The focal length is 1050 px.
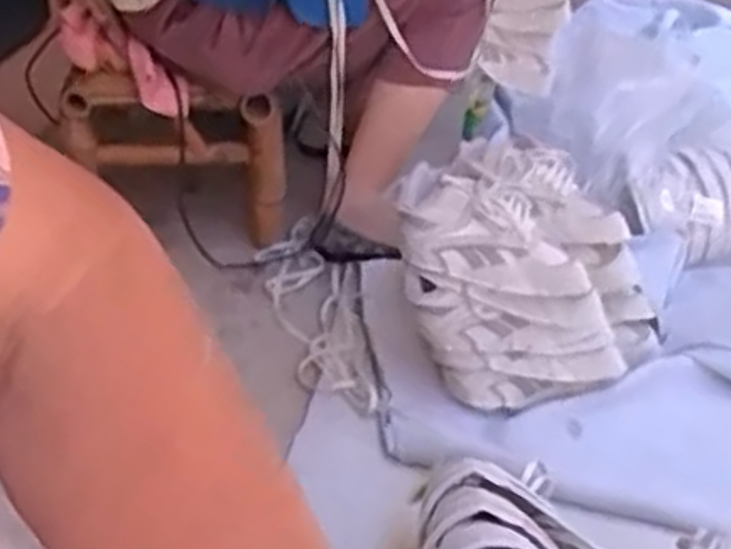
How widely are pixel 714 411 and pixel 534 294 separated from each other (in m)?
0.278

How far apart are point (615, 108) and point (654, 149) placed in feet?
0.289

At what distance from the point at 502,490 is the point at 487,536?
0.072 m

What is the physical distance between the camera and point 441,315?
3.848 feet

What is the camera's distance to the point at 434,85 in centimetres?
137.6

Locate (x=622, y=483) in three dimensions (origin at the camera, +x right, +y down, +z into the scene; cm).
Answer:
(28.1, 22.9, 113.8)

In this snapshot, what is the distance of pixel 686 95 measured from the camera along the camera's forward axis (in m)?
1.564

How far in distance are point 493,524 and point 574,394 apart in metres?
0.380

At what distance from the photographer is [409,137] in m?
1.378

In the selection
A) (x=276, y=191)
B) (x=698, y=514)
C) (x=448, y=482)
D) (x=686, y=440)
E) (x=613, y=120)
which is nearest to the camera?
(x=448, y=482)

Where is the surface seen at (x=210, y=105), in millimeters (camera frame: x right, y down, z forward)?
(-193, -209, 1320)

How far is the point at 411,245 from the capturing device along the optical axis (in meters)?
1.164

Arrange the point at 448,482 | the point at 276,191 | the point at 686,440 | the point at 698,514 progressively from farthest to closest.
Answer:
the point at 276,191, the point at 686,440, the point at 698,514, the point at 448,482

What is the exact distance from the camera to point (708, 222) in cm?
147.2

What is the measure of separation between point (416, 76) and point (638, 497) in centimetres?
61.2

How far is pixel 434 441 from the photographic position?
3.732 feet

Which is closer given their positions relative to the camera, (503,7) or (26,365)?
(26,365)

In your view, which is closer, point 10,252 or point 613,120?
point 10,252

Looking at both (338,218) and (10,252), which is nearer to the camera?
(10,252)

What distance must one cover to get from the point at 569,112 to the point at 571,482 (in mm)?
676

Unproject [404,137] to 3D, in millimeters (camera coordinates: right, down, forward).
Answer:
(51, -178, 1382)

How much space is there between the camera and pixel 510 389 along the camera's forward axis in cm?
120.5

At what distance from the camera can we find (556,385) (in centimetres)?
121.6
